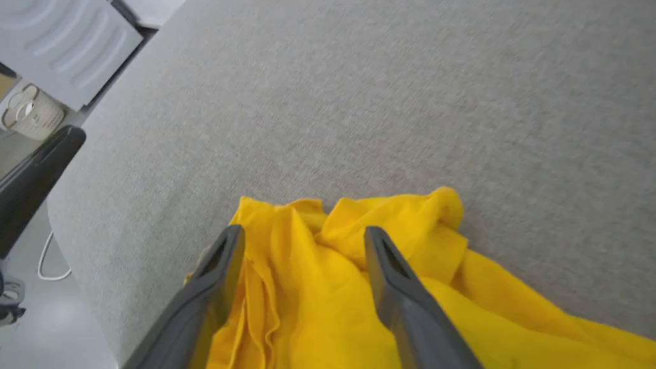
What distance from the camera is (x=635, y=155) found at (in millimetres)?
150

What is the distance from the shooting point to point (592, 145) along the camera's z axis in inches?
6.24

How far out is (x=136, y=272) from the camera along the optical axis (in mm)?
249

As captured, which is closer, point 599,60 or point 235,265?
point 235,265

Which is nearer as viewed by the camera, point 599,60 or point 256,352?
point 256,352

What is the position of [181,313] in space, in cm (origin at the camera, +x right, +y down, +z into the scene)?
(-3.3, 2.9, 6.7)

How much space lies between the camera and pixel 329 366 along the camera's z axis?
0.402 ft

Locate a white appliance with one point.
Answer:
[26,23]

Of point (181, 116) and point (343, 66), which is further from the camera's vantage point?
point (181, 116)

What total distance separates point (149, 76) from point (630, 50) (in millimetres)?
456

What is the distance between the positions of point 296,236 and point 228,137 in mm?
143

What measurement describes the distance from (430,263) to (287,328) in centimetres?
7.0

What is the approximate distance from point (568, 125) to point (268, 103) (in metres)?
0.200

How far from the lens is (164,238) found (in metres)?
0.245

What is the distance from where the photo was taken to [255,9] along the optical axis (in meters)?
0.366

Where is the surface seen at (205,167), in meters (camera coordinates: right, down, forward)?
(-0.102, -0.014, 0.254)

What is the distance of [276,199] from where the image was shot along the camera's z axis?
0.690ft

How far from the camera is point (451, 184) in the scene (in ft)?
0.563
